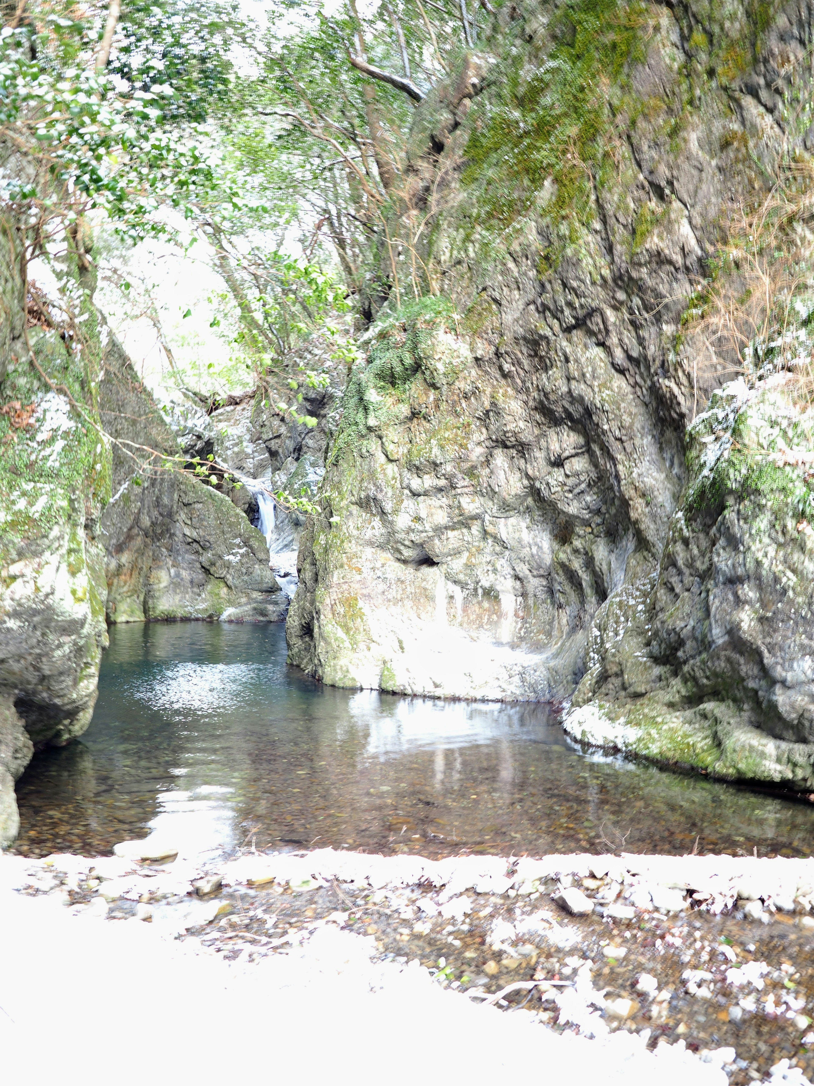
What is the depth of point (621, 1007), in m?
3.197
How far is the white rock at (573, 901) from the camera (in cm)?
405.1
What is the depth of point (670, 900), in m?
4.062
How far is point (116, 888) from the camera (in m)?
4.328
